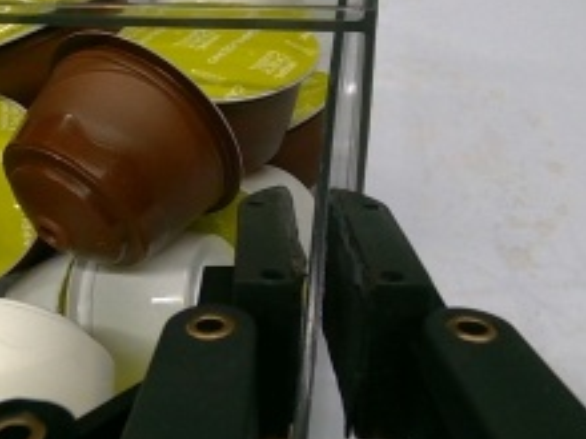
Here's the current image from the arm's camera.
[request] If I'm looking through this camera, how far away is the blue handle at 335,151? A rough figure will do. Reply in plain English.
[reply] This image doesn't seem to have a blue handle in it.
[request] What's the distance to the point at 214,131 from the camera position? A rough figure will do. Reply in plain English.
[reply] It's roughly 11 cm from the lens.
[request] Where in the image can you see a white capsule?
[reply] 134,291
